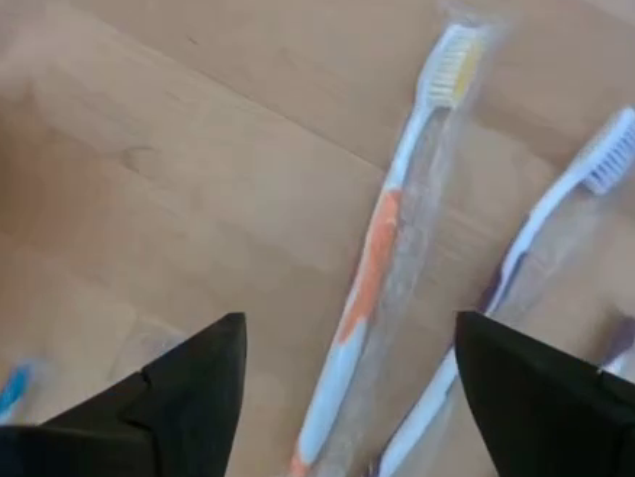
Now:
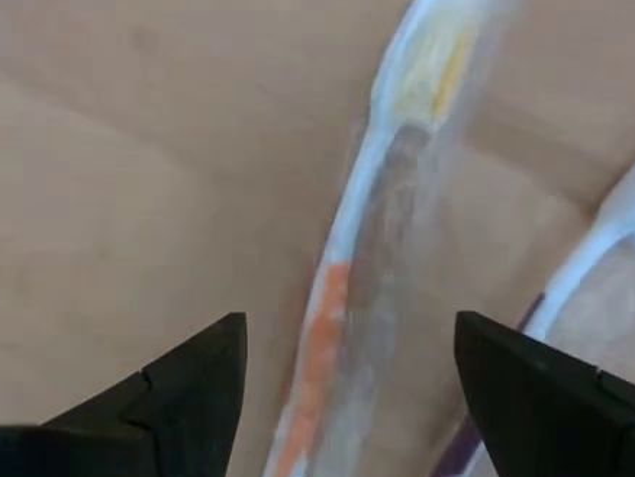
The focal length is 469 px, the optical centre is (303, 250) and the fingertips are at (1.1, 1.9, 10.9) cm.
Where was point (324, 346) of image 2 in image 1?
[381, 242]
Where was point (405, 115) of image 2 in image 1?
[437, 100]
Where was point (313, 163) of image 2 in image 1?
[380, 126]
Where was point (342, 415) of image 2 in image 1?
[392, 294]
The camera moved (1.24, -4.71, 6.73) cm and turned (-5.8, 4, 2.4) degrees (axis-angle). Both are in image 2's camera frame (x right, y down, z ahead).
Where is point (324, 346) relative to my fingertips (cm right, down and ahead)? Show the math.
Match in image 1: (381, 242)
Lens distortion: small
Corrected for the turn = (381, 242) rotated by (5.8, -4, -2.4) degrees = (347, 192)
Disparity in y = 192 - 346 = -154 px
Pixels from centre = 192 - 250 = -58 px
Depth = (focal length × move down - pixels from centre × move ahead) / disparity = (469 × (-4.71) - (-58) × 6.73) / (-154) = (-2208.99 - (-390.34)) / (-154) = -1818.65 / (-154) = 11.8 cm
Right of the camera = (x - centre x) × depth / focal length = (324 - 303) × 11.8 / 469 = 0.5 cm
Down from the camera = (y - centre y) × depth / focal length = (346 - 250) × 11.8 / 469 = 2.4 cm
Offset = (right, down, depth) - fingertips = (0.5, 2.4, 11.8) - (1.1, 1.9, 10.9) = (-0.6, 0.5, 0.9) cm
Between the fingers? maybe
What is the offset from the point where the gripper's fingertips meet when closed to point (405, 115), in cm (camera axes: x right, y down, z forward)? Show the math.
Match in image 1: (437, 100)
Lens distortion: small
Corrected for the turn = (437, 100) rotated by (5.8, -4, -2.4) degrees = (399, 44)
Disparity in y = 44 - 115 = -71 px
Pixels from centre = 44 - 250 = -206 px
Depth = (focal length × move down - pixels from centre × move ahead) / disparity = (469 × (-4.71) - (-206) × 6.73) / (-71) = (-2208.99 - (-1386.38)) / (-71) = -822.61 / (-71) = 11.6 cm
Right of the camera = (x - centre x) × depth / focal length = (405 - 303) × 11.6 / 469 = 2.5 cm
Down from the camera = (y - centre y) × depth / focal length = (115 - 250) × 11.6 / 469 = -3.3 cm
Offset = (right, down, depth) - fingertips = (2.5, -3.3, 11.6) - (1.1, 1.9, 10.9) = (1.4, -5.2, 0.7) cm
Between the fingers? no
